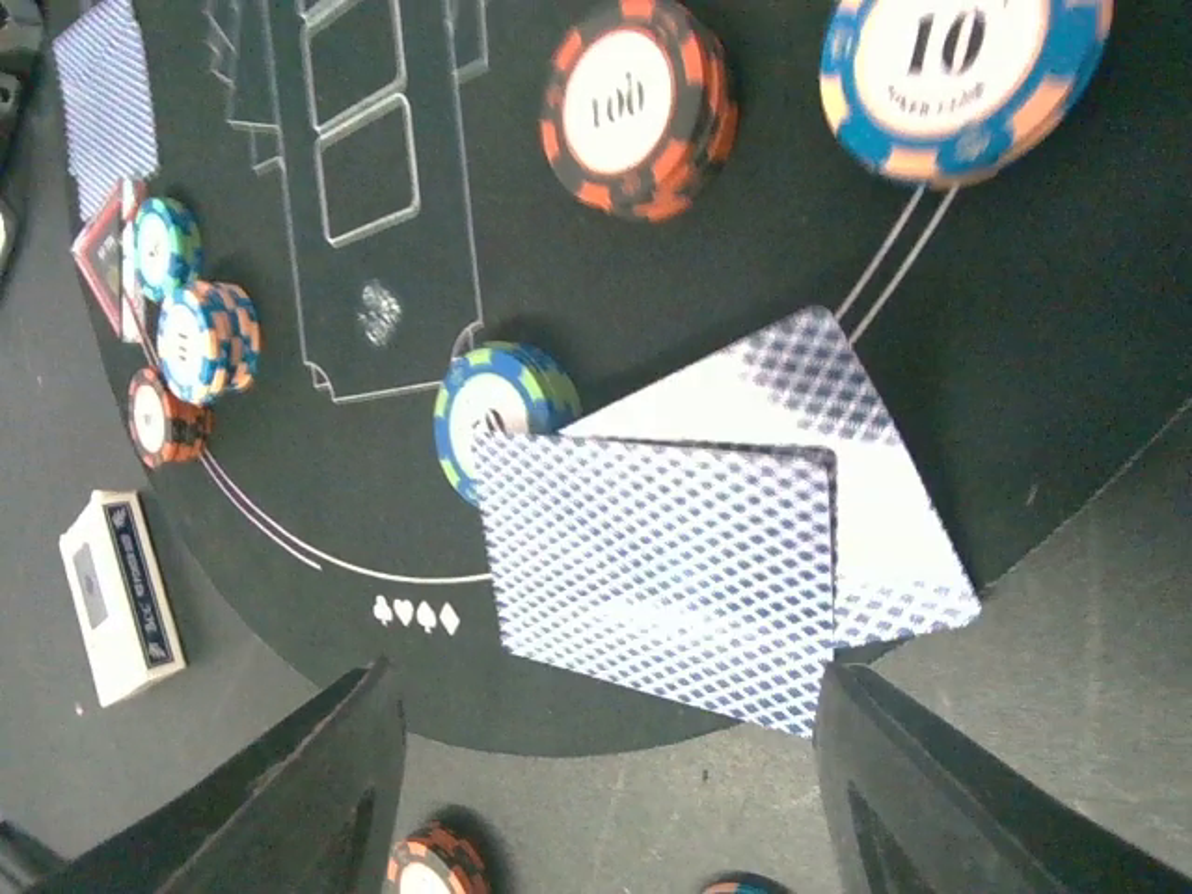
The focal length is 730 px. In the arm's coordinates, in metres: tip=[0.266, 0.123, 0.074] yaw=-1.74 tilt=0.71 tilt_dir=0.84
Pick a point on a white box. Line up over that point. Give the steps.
White box: pixel (121, 606)
Going straight down, the gripper lands at: (781, 597)
Offset right in the picture ≈ -0.312 m
Offset up in the picture ≈ -0.059 m
Picture right, in the arm's axes = (cos(yaw), sin(yaw)) = (cos(-1.74), sin(-1.74)) = (-0.168, -0.986)
Picture up, in the arm's axes = (-sin(yaw), cos(yaw)) = (0.986, -0.168)
Move = offset right · picture right + offset up · picture up = -0.312 · (-0.168, -0.986) + (-0.059) · (0.986, -0.168) = (-0.006, 0.318) m
New position = tip + move = (0.266, 0.123) + (-0.006, 0.318) = (0.260, 0.441) m
Distance to move = √((-0.006)² + 0.318²) = 0.318 m
Lined up before moving (within 0.02 m)? 0.318 ≥ 0.02, so no
